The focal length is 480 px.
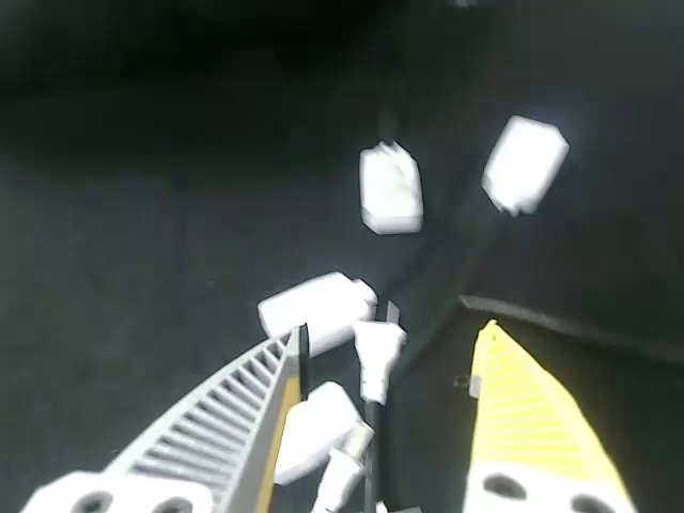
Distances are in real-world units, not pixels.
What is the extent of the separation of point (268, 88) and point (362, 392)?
221mm

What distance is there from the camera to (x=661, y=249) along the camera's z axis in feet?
0.823

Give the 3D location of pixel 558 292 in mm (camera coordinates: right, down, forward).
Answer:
(115, 21, 246)

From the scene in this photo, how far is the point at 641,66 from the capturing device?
1.023 ft

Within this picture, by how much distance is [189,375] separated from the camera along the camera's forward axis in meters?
0.250

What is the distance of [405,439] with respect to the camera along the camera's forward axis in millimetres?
222

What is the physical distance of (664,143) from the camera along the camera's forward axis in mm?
282

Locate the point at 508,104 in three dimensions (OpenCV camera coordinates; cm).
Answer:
(11.2, -9.3, 31.0)

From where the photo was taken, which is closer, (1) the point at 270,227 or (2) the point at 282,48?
(1) the point at 270,227

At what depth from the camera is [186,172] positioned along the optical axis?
1.031 ft

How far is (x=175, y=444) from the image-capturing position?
0.085 metres

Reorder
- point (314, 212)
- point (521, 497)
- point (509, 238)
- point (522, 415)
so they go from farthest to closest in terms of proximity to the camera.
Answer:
point (314, 212), point (509, 238), point (522, 415), point (521, 497)

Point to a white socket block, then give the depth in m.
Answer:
(315,309), 0.237 m

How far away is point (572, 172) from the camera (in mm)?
280

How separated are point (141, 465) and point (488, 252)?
0.717 ft

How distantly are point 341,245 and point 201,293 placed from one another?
0.083 metres

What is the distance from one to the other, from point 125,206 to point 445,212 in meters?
0.197

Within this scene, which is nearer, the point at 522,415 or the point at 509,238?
the point at 522,415
